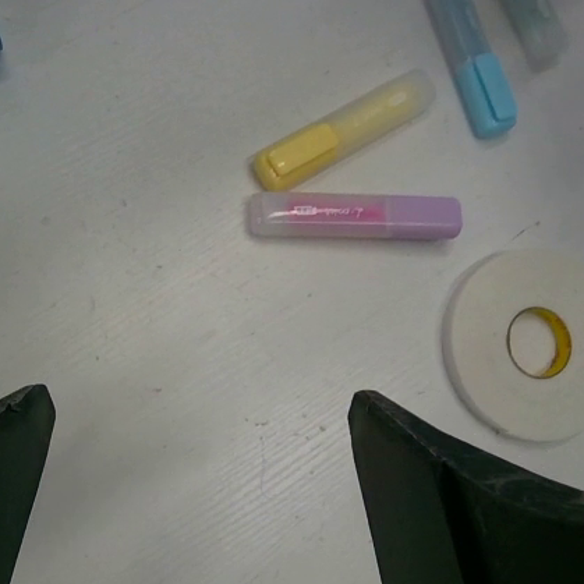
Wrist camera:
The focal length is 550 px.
Prompt: Not the length, the width: how wide is the yellow highlighter @ (343, 131)?
Response: 0.9 inches

Prompt: Work out how far the pink highlighter @ (354, 216) is from the camera's viewpoint.
Response: 11.5 inches

Prompt: Could you estimate how far the yellow highlighter @ (343, 131) is from the camera?
Response: 11.7 inches

